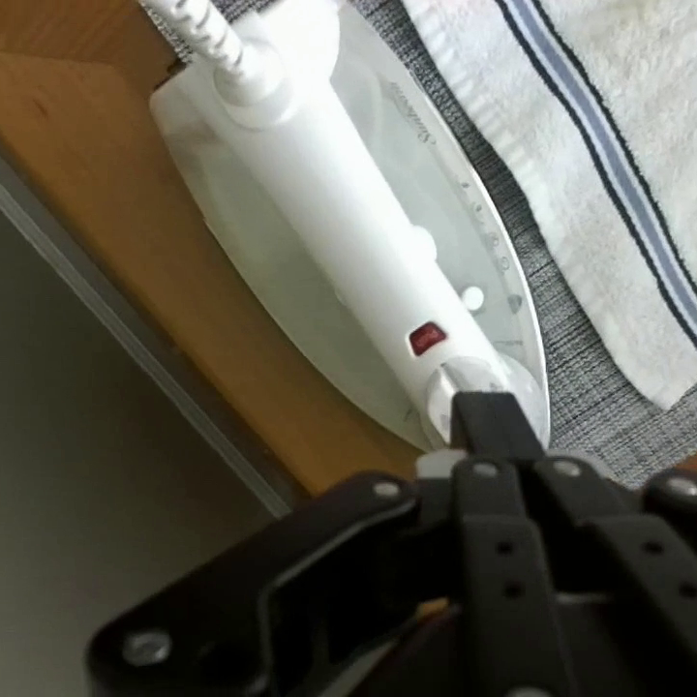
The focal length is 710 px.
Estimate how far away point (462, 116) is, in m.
0.331
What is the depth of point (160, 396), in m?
0.884
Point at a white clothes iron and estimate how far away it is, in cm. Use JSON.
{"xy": [352, 221], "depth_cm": 21.7}
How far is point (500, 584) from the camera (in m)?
0.091
